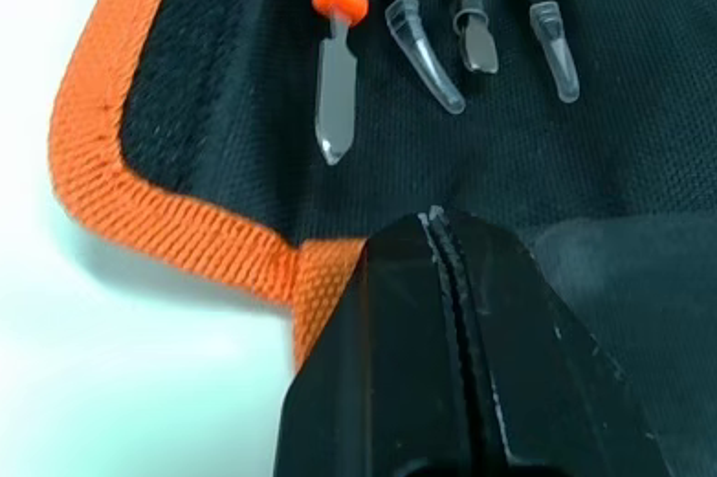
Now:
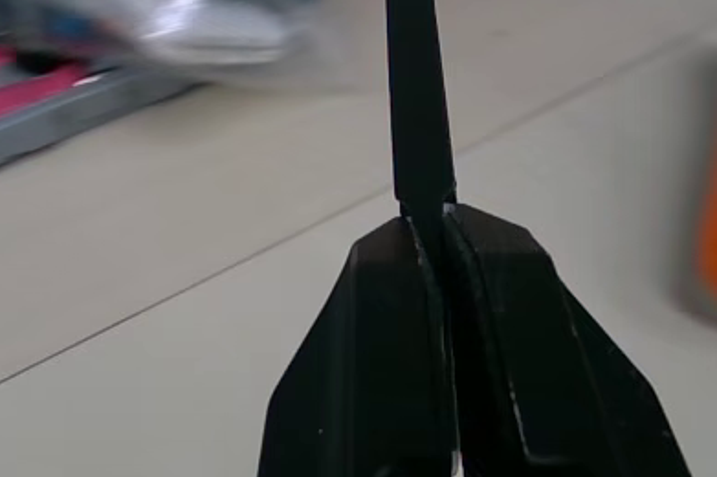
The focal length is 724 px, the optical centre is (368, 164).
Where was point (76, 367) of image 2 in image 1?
out of view
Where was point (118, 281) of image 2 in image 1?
out of view
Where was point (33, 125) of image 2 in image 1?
out of view
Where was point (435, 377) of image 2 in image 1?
on the gripper
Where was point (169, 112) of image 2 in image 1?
out of view
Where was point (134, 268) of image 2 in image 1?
out of view
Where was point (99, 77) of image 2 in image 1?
out of view
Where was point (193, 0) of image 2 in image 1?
out of view
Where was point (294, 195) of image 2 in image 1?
out of view
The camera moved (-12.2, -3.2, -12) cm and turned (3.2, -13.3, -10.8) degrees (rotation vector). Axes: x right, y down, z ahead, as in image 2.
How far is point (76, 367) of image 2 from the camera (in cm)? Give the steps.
In image 1: out of view, so can't triangulate
Depth by eye ≈ 23.8 cm
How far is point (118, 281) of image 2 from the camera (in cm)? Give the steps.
In image 1: out of view, so can't triangulate
Depth by eye ≈ 26.6 cm
